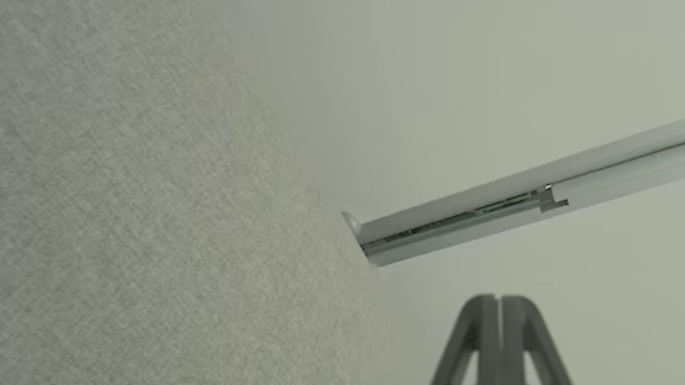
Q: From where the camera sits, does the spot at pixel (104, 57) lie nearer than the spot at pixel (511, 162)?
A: yes
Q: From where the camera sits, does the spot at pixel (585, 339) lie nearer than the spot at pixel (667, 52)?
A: no
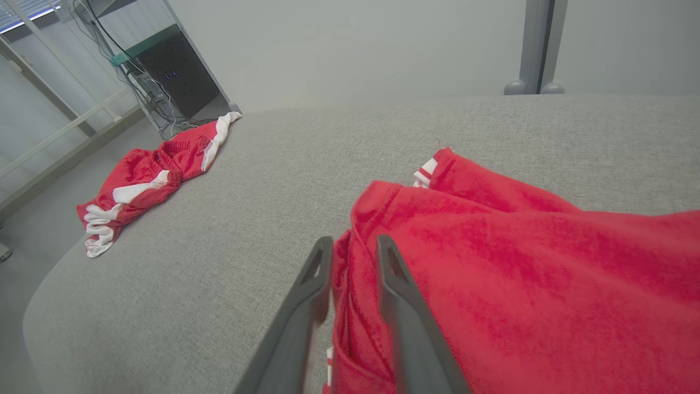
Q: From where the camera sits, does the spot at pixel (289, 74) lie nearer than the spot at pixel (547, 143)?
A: no
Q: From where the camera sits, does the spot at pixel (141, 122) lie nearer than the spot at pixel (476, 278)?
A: no
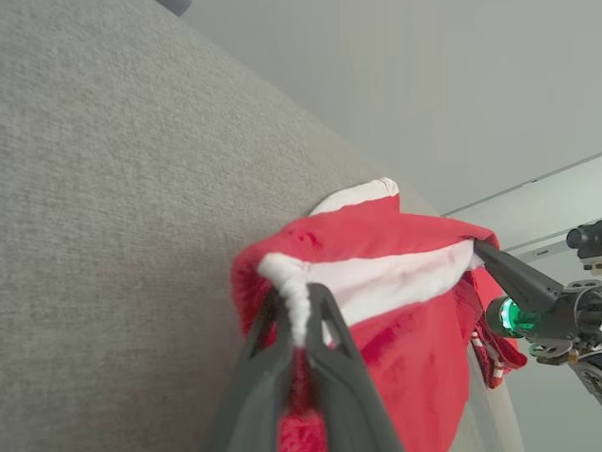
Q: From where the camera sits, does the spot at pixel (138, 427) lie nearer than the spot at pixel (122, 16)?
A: yes
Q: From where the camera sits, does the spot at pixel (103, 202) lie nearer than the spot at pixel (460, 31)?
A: yes
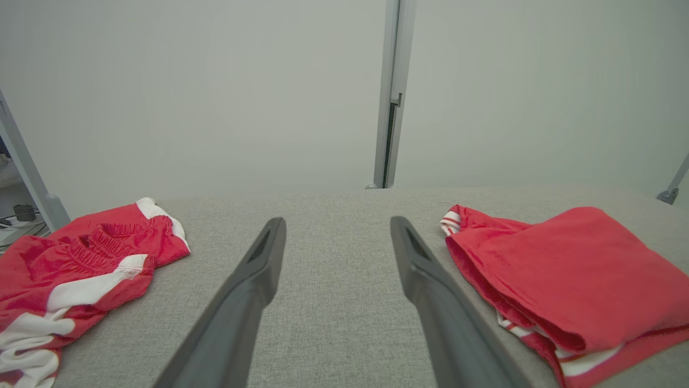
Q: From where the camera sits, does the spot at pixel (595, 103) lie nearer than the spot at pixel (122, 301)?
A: no
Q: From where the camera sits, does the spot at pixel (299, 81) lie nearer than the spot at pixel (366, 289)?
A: no
